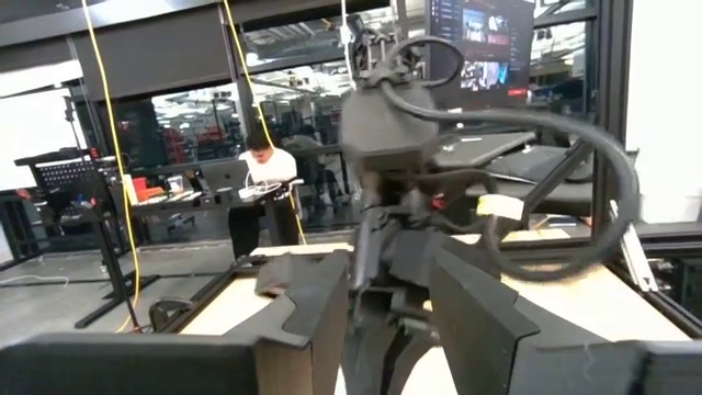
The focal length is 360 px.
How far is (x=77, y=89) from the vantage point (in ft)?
10.880

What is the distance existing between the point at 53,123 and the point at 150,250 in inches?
74.17

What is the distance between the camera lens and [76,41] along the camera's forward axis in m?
3.208

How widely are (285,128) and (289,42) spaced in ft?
2.686

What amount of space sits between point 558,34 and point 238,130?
3149 mm

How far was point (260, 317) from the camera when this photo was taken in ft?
0.211

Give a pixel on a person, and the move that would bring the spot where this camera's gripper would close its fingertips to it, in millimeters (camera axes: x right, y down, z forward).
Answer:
[263,180], offset (-606, -153, 2228)

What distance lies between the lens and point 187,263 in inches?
127.66

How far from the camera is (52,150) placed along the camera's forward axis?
2056 mm

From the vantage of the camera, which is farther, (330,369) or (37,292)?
(37,292)

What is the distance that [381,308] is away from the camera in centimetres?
23.2

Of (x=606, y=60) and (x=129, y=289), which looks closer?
(x=606, y=60)

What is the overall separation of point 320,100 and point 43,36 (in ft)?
8.469

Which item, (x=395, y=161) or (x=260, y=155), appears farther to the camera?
(x=260, y=155)

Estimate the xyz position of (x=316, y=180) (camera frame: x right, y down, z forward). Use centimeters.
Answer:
(-38.3, -20.7, 360.0)

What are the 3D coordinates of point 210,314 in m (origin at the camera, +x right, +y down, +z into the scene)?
(-0.257, 0.202, 0.628)

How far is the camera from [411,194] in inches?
9.60

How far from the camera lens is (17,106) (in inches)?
85.61
